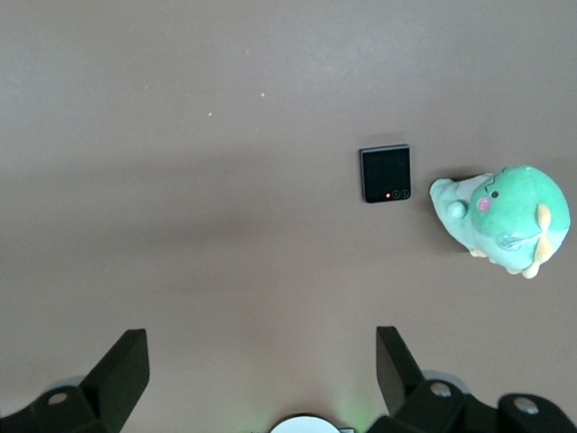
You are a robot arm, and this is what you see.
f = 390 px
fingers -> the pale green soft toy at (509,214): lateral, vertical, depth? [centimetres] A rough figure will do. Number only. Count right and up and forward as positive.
+26, +0, +27
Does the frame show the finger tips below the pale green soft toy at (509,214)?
yes
